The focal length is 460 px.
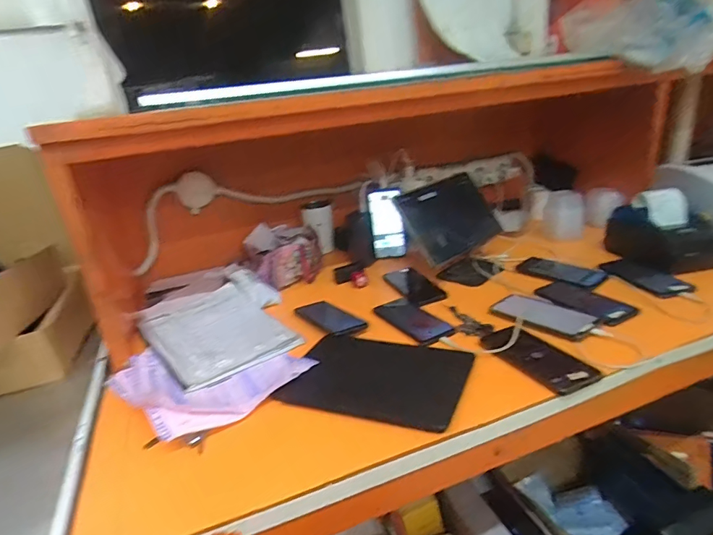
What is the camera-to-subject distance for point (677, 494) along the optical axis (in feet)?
3.136

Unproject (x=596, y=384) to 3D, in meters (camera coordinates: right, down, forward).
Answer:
(0.329, 0.161, 0.627)

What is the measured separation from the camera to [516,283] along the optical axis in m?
0.915

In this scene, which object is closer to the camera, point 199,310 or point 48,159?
point 48,159

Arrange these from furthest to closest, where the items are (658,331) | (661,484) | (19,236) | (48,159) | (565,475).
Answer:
(565,475) > (661,484) > (19,236) > (658,331) > (48,159)

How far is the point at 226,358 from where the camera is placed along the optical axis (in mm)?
752

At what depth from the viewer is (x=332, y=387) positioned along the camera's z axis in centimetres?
83.1

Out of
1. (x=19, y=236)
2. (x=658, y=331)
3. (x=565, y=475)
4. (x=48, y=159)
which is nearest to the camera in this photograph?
(x=48, y=159)

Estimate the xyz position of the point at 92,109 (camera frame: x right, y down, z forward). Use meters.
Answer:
(-0.578, -0.347, 1.003)

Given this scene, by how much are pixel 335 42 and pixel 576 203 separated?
788mm

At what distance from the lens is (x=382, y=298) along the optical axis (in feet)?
2.986

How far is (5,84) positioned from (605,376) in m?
1.218

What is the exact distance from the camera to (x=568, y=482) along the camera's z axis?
1.117m

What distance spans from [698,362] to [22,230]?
3.921ft

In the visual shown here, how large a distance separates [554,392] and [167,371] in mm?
581

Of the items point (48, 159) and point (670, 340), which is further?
point (670, 340)

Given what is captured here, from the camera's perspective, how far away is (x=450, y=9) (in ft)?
4.367

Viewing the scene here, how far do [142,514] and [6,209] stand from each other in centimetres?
64.0

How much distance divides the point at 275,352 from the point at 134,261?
0.504 m

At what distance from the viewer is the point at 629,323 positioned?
2.475 feet

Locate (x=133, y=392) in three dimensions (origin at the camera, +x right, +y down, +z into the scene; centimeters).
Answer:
(-33.2, 18.6, 68.1)

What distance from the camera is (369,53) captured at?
120.6 centimetres
